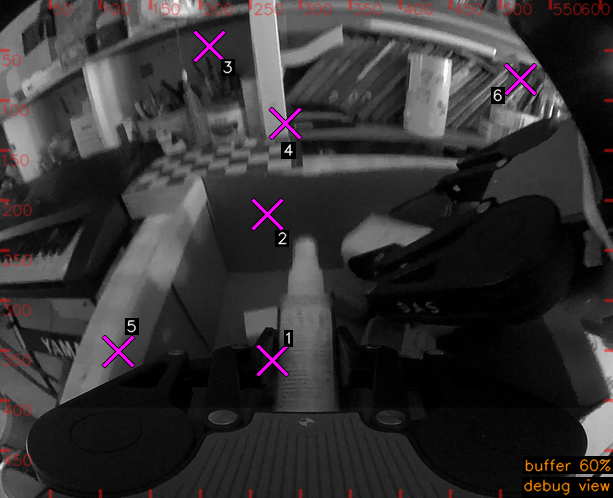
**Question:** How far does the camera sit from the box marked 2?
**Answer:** 239 mm.

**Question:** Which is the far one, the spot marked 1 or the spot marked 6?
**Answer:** The spot marked 6.

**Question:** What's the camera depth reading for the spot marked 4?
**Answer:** 454 mm.

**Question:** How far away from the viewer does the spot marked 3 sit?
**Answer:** 516 mm.

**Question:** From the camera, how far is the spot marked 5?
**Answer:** 104 mm.

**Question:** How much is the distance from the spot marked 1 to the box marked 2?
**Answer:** 146 mm.

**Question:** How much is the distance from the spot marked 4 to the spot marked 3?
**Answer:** 353 mm.

